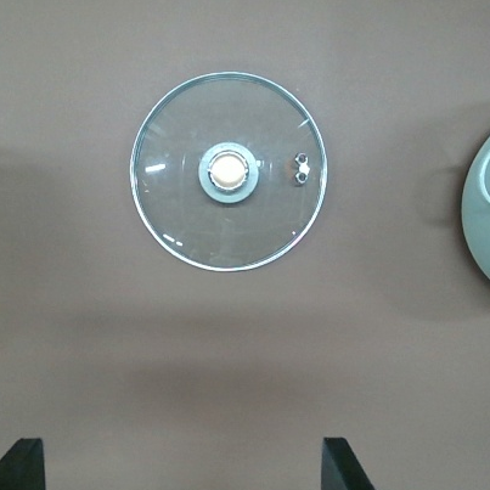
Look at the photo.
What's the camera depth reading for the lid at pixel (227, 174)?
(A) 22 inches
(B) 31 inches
A
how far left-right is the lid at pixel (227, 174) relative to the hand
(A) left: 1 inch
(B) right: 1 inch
B
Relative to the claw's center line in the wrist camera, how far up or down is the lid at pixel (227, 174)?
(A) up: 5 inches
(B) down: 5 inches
A
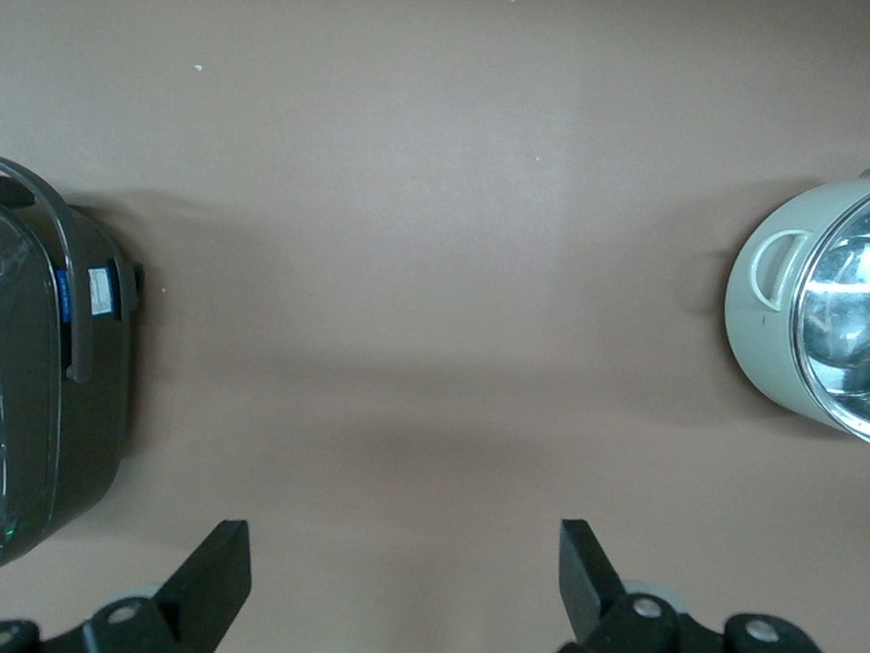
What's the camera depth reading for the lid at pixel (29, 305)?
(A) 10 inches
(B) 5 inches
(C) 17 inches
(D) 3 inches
C
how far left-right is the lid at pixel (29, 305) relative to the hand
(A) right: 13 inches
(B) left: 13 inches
B
